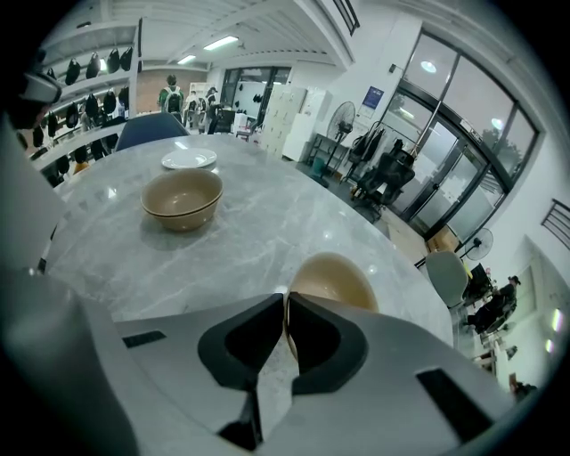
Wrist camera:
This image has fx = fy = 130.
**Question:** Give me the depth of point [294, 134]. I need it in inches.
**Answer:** 102.9

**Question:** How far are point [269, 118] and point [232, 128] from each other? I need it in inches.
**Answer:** 51.0

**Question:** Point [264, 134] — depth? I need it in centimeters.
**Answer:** 308.0

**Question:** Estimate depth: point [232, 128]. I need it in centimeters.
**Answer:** 330.6

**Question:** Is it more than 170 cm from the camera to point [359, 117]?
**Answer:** Yes

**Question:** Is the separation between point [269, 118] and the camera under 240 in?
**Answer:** Yes

